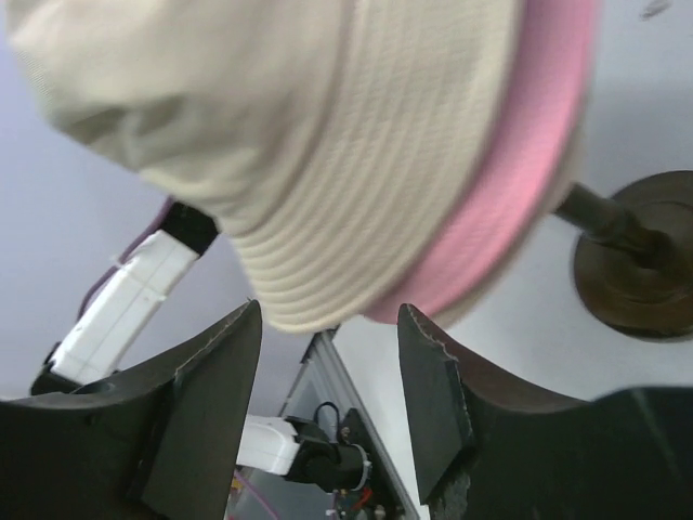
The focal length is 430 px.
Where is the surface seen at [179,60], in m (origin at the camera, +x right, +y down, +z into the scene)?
(-0.055, -0.067, 0.137)

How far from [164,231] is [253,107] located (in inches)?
13.18

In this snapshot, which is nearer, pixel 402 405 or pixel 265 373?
pixel 402 405

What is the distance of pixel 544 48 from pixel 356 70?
64mm

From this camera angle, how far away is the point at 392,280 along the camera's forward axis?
182 millimetres

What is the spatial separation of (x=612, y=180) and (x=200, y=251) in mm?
449

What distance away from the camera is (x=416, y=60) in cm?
14.8

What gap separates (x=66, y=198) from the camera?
2.144ft

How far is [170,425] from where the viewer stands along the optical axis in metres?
0.073

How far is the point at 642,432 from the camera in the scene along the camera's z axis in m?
0.032

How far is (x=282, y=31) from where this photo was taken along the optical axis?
13.9 cm

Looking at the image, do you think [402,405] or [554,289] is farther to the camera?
[402,405]

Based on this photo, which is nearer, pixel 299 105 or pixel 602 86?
pixel 299 105

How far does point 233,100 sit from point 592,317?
1.375 ft

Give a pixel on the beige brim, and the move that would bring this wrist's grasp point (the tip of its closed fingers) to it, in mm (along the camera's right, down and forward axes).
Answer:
[302, 270], offset (-13, -15, 40)

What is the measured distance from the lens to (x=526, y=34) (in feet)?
0.468

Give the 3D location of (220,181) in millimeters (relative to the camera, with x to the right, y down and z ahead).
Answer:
(-50, -33, 166)

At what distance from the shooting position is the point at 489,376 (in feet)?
0.272
